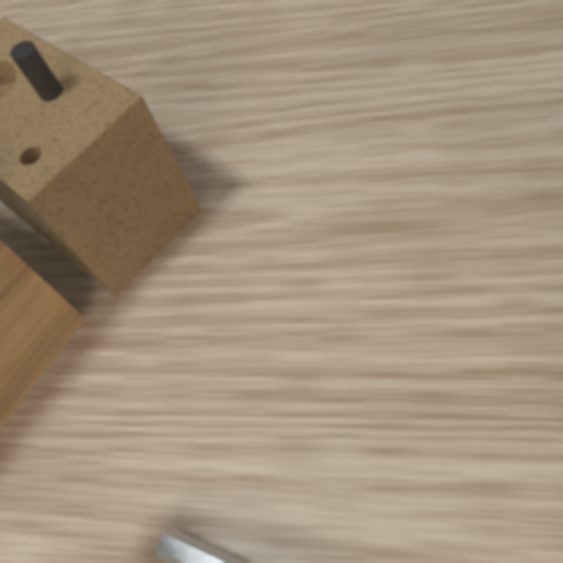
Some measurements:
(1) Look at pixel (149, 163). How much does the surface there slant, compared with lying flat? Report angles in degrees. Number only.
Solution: 90
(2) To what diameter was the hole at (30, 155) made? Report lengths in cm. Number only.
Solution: 0.6
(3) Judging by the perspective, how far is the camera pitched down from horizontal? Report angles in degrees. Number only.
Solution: 59
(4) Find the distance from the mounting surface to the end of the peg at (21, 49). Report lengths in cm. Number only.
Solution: 1.5
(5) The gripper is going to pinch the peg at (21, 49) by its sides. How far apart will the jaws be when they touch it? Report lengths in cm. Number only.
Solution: 0.7
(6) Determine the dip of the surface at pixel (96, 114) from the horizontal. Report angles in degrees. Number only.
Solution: 0
